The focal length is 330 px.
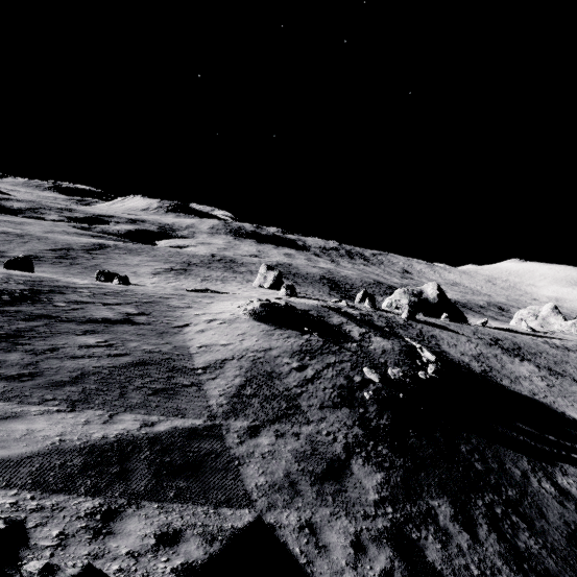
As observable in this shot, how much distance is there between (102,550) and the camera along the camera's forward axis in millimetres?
4557

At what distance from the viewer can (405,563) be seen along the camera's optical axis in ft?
24.1

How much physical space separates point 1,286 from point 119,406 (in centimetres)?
1257

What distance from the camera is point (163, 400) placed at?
11.0 m

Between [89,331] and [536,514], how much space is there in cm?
1811

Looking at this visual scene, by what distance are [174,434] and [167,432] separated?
0.67ft

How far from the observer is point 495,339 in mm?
42335

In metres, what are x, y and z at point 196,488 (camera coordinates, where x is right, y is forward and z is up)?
(-1.99, 7.34, -4.36)

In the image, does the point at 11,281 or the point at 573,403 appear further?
the point at 573,403

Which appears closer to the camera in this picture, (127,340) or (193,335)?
(127,340)

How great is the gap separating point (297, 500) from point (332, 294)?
71.9m

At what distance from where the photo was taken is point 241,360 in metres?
15.5

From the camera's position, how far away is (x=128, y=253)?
73.4 metres

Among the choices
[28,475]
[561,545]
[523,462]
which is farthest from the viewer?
[523,462]

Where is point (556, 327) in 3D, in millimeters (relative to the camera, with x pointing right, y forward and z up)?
(62562, 77951, -9097)

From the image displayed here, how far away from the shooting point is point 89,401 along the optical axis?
9.57m

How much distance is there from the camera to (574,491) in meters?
13.5

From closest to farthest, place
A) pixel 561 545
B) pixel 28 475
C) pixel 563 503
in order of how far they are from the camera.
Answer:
pixel 28 475
pixel 561 545
pixel 563 503

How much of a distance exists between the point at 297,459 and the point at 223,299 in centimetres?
1981

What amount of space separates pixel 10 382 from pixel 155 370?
434cm

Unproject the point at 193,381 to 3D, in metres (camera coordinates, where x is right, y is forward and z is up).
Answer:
(-3.65, 12.91, -3.58)

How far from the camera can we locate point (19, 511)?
15.9ft
